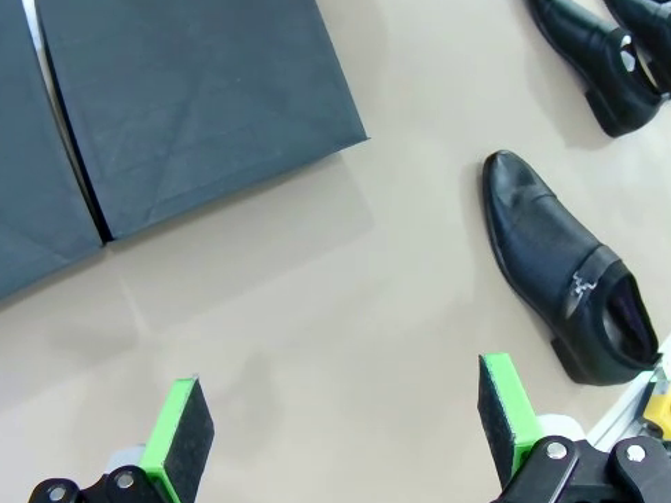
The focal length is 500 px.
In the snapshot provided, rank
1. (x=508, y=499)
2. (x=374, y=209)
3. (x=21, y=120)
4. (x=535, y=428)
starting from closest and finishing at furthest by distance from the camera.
(x=508, y=499), (x=535, y=428), (x=21, y=120), (x=374, y=209)

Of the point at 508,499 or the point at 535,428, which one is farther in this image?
the point at 535,428

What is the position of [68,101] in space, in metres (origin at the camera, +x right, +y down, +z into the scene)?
(-0.182, -0.101, 0.294)

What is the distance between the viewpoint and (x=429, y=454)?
420 millimetres

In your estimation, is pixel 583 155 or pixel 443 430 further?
pixel 583 155

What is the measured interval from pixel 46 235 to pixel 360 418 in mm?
285

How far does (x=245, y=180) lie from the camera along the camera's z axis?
0.35m

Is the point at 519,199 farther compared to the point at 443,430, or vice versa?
the point at 519,199

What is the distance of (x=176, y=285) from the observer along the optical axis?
37.9 cm

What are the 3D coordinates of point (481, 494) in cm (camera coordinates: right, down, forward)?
(14.1, 23.5, 42.8)

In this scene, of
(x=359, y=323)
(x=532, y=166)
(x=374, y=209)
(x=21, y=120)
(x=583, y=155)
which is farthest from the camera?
(x=583, y=155)

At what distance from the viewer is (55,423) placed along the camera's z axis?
32.2 centimetres

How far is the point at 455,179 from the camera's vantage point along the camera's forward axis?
494 mm

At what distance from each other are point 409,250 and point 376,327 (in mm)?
79

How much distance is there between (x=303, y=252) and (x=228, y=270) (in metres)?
0.07

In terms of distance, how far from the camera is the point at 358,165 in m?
0.46

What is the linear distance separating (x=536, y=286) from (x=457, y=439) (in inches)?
6.61

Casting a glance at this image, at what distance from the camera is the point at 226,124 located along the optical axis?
0.35 metres

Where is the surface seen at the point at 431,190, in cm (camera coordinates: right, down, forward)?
(9.4, -6.0, 47.9)

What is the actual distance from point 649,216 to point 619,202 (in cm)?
7.2

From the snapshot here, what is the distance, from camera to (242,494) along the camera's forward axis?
35.9cm

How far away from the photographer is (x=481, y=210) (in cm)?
49.7

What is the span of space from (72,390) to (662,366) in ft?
2.86
